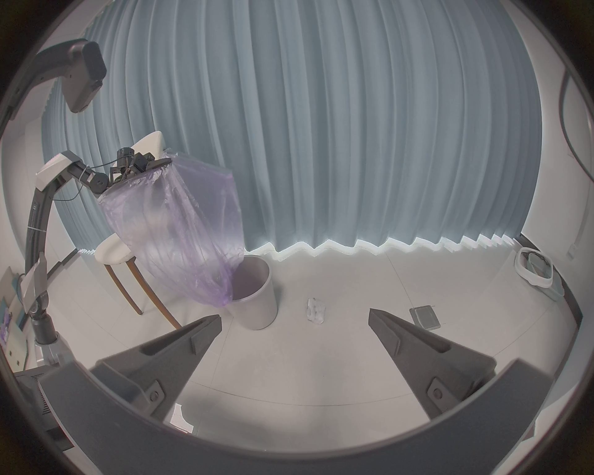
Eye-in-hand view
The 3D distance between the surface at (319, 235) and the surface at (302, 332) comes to 550 mm.
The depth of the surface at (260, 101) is 559 mm.
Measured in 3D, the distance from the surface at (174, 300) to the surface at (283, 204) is 770 mm.
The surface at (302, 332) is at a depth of 557 mm.
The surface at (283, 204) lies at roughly 863 mm from the camera.
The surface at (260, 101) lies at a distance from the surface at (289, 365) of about 1040 mm.
